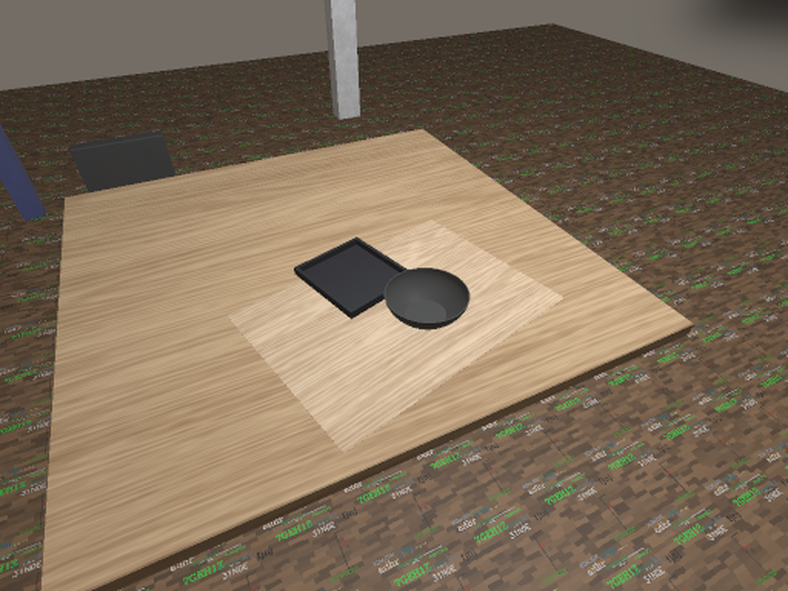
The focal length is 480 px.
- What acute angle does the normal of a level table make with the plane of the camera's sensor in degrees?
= 40
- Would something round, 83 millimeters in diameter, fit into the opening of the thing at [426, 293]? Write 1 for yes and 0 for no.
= 1
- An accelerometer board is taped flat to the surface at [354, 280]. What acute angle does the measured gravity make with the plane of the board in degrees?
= 90
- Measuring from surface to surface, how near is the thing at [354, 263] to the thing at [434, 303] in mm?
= 27
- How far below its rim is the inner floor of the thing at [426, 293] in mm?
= 49
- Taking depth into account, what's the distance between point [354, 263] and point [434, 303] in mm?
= 206
